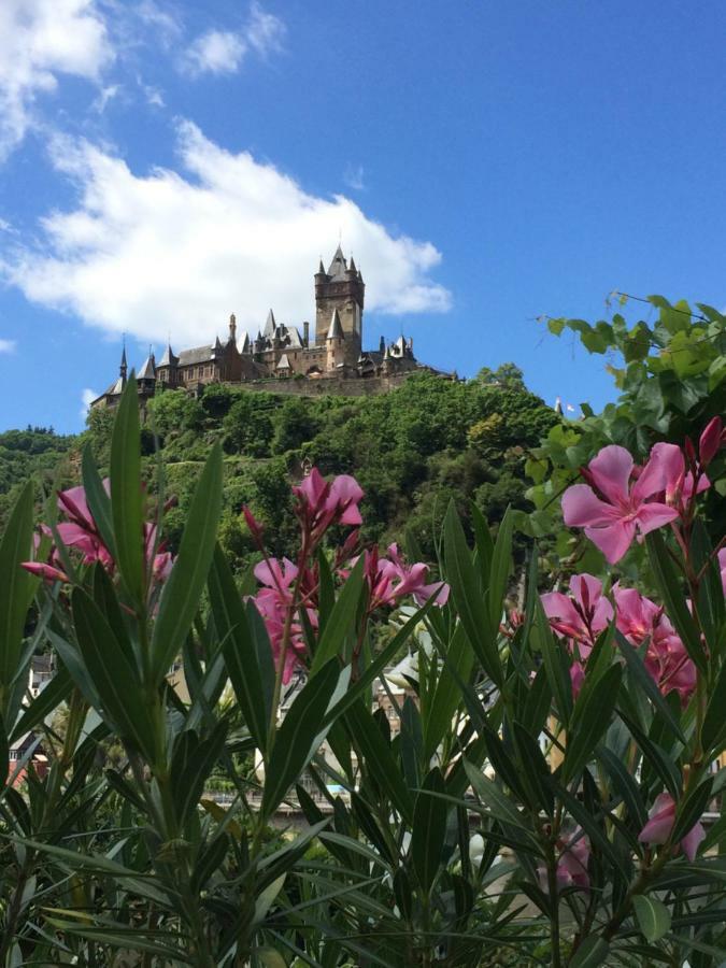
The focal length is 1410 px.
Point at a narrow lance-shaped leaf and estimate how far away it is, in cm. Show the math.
Position in the image: (187, 570)
Endpoints: (155, 684), (217, 443)
Apparent size = √((217 - 155)² + (684 - 443)²) = 249 px
Physical size ≈ 10.9 cm
Distance from the camera = focal length · physical size / apparent size = 1410 · 10.9 / 249 = 61.7 cm
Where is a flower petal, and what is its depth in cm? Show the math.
Position in the image: (612, 472)
Endpoints: (610, 445), (614, 503)
Apparent size = √((614 - 610)² + (503 - 445)²) = 58 px
Physical size ≈ 3.1 cm
Distance from the camera = focal length · physical size / apparent size = 1410 · 3.1 / 58 = 75.4 cm
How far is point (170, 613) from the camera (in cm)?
61.3
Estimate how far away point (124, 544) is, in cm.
60.1
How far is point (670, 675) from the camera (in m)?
0.77
